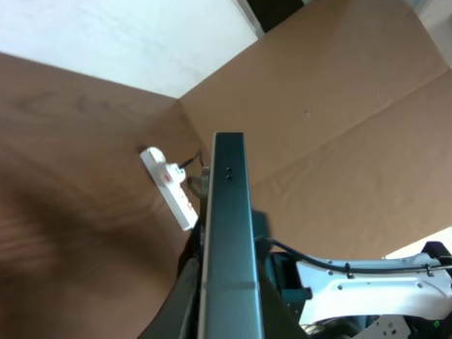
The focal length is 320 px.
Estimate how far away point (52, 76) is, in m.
0.614
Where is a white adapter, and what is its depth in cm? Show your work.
Location: (168, 173)
Endpoints: (162, 192), (183, 180)
Apparent size = √((183 - 162)² + (192 - 180)²) = 24 px
True size ≈ 5.8 cm
Depth = focal length · true size / apparent size = 320 · 5.8 / 24 = 77.3 cm
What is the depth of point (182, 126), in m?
1.090
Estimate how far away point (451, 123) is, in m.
0.934
